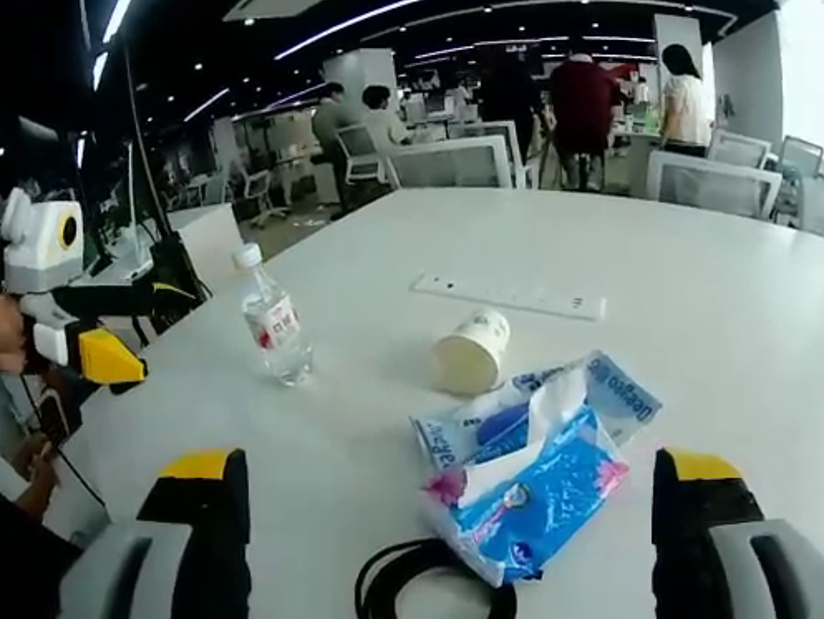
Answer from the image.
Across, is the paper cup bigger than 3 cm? Yes.
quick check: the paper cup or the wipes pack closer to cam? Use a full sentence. From the camera's viewpoint, the closer of the paper cup and the wipes pack is the wipes pack.
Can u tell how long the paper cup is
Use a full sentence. A ruler laid along the paper cup would read about 9.7 cm.
